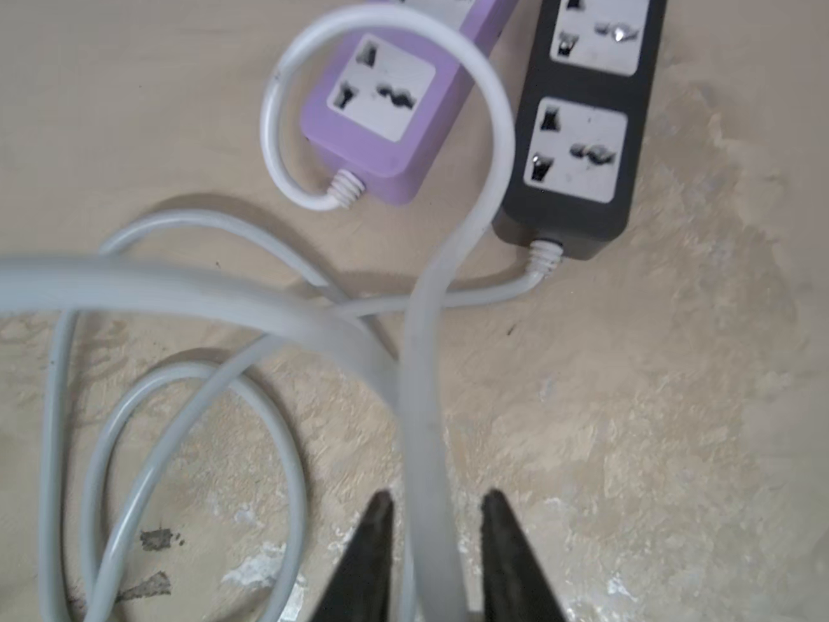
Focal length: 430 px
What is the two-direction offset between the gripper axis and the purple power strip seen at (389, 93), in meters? left 0.021 m; up 0.073 m
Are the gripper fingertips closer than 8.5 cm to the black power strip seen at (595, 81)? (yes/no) no
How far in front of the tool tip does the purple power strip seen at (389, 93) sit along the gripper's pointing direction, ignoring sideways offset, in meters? 0.124 m
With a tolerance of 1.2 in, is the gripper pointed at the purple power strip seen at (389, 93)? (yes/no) no
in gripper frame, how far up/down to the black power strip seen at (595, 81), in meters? up 0.078 m
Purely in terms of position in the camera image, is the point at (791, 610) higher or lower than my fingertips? lower
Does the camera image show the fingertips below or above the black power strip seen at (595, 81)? below
